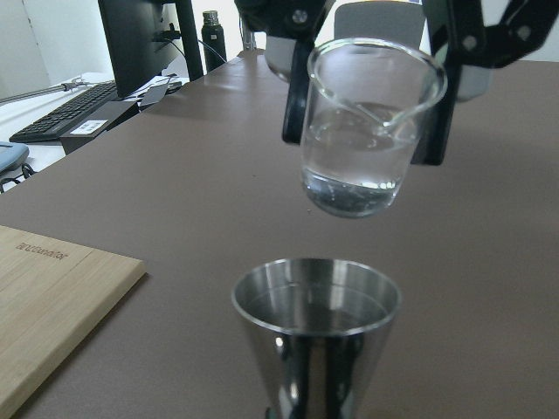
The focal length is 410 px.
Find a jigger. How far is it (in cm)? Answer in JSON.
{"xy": [317, 316], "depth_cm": 15.1}
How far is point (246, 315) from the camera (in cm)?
11.9
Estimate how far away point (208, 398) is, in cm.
31.4
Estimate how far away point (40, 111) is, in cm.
120.5
